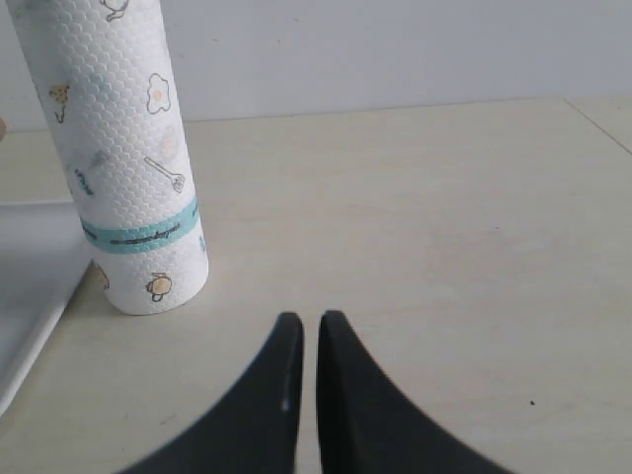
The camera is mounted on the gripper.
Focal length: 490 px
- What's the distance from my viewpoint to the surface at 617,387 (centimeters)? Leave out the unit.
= 30
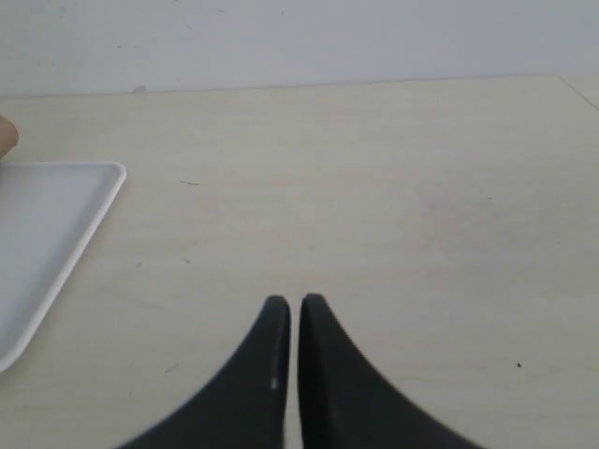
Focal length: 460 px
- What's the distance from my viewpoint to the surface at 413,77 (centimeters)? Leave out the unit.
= 66
